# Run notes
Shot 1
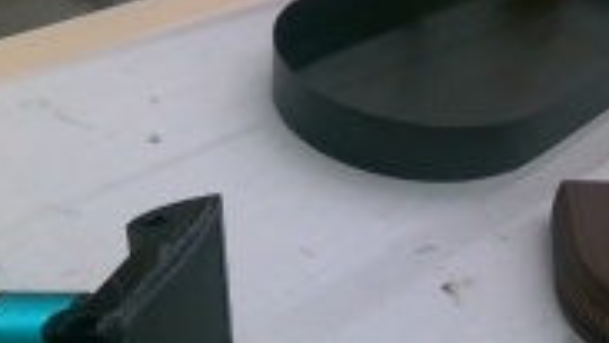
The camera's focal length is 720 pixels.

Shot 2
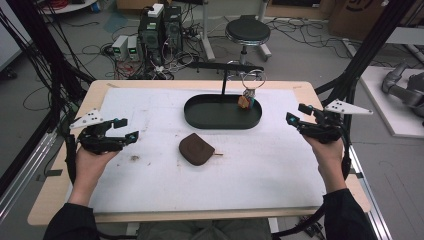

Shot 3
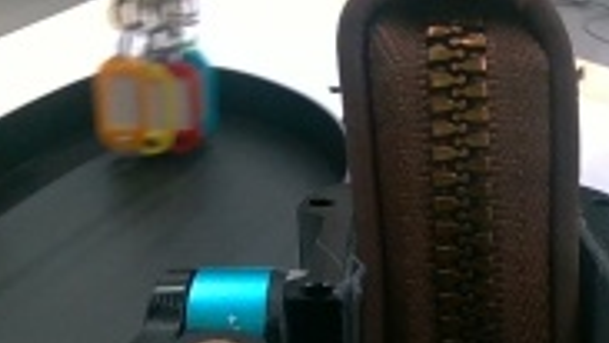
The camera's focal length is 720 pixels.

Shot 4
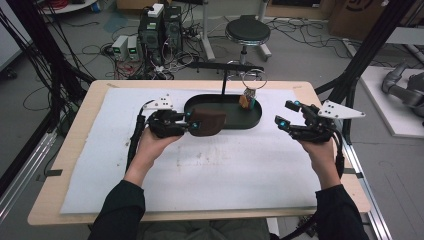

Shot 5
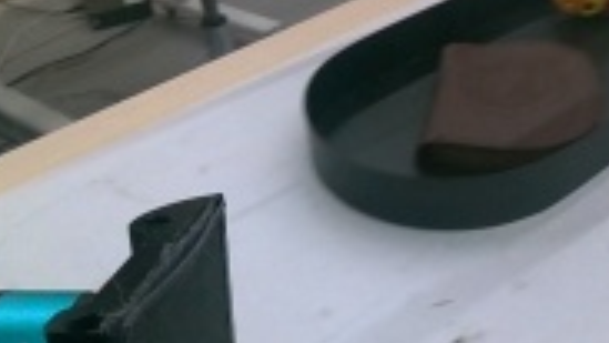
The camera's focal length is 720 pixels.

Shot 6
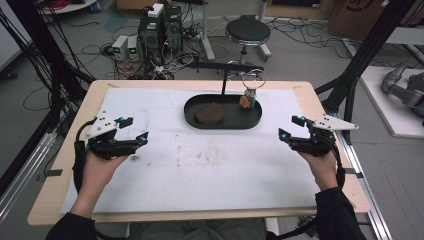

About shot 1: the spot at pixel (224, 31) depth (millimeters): 435
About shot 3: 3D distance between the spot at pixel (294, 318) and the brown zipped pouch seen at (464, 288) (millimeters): 21
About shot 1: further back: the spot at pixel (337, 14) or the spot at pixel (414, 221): spot at pixel (337, 14)
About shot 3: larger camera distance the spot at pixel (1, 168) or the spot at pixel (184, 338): spot at pixel (1, 168)
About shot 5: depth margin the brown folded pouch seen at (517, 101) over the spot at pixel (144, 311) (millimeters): 275
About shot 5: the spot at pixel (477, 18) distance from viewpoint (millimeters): 467
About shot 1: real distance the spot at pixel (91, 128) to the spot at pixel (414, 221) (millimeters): 158
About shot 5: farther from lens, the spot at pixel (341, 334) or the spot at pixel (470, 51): spot at pixel (470, 51)
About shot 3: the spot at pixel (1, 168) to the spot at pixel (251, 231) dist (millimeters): 116
